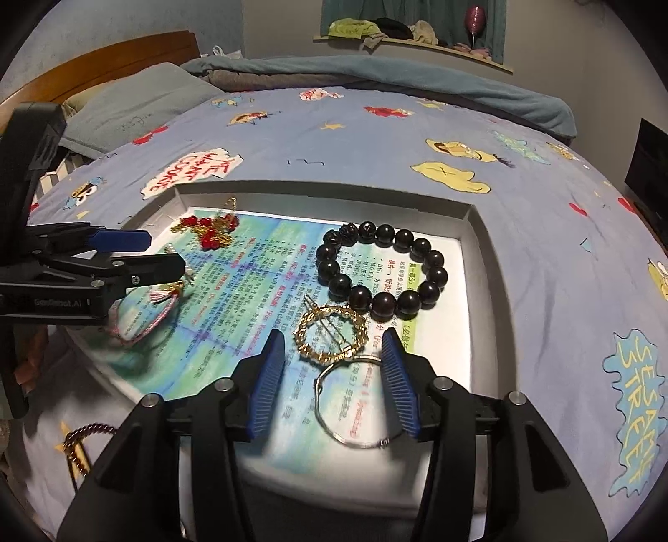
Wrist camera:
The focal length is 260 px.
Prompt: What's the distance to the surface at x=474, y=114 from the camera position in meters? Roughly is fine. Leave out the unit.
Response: 0.63

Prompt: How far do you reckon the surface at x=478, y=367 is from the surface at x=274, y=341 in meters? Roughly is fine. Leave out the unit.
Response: 0.10

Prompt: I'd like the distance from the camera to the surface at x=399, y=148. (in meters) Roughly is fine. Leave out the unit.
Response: 0.34

